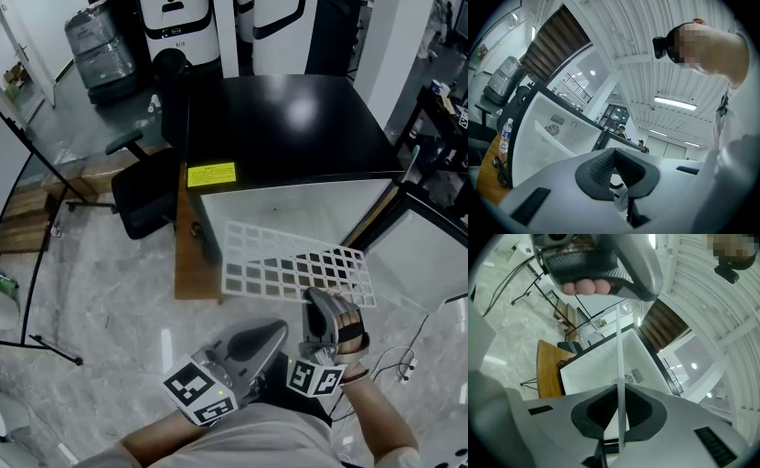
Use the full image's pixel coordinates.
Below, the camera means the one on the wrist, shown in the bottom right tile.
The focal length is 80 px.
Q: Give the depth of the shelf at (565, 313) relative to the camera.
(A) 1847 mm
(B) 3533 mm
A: A
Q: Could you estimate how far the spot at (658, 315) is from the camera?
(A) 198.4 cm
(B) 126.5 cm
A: A
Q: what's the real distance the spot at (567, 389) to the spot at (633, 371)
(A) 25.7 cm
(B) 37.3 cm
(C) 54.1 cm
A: B
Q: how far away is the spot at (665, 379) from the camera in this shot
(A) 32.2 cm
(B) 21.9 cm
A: B
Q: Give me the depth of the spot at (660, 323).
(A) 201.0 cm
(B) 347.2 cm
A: A
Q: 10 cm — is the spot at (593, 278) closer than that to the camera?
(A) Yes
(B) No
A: A
